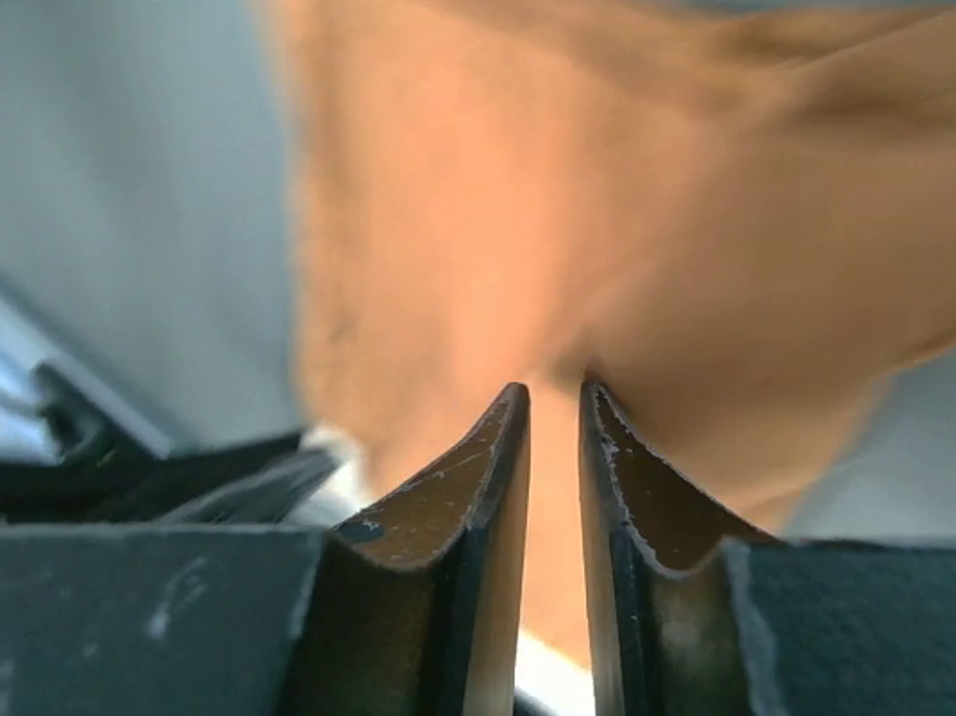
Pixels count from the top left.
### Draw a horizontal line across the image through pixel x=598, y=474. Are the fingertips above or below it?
The fingertips appear above pixel x=598, y=474 in the image.

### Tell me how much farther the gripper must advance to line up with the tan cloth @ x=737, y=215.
That'd be 2.2 centimetres.

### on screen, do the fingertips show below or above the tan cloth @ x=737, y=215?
In the picture, the fingertips are below the tan cloth @ x=737, y=215.

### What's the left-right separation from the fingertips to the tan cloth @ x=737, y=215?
3.6 centimetres to the right, more or less.

